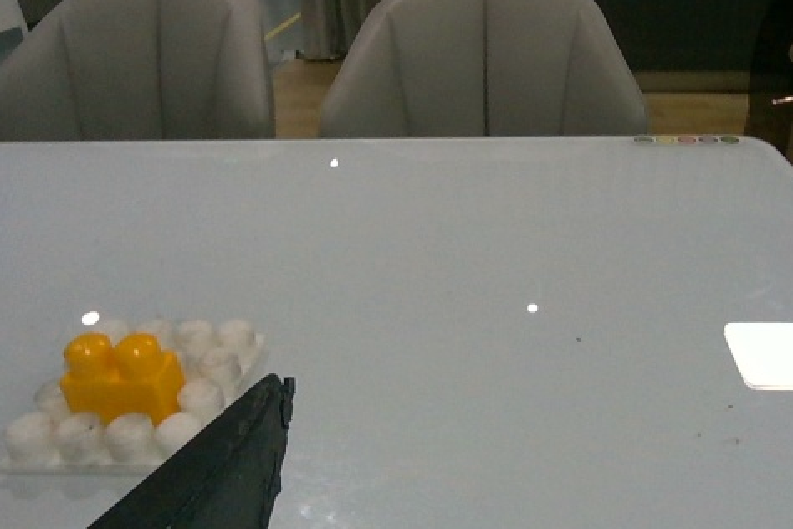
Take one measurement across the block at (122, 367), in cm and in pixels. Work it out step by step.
Actual size ≈ 4.7 cm
Edge pixels: (122, 340), (122, 416)
Size in the image = 416 − 340 = 76 px
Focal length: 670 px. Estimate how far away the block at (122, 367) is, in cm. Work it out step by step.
Distance from the camera = focal length × actual size / size in the image = 670 × 4.7 / 76 = 41.4 cm
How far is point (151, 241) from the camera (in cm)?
67.4
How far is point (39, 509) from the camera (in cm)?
39.0
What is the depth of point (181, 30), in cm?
105.9
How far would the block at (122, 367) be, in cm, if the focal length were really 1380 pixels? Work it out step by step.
Distance from the camera = focal length × actual size / size in the image = 1380 × 4.7 / 76 = 85.3 cm
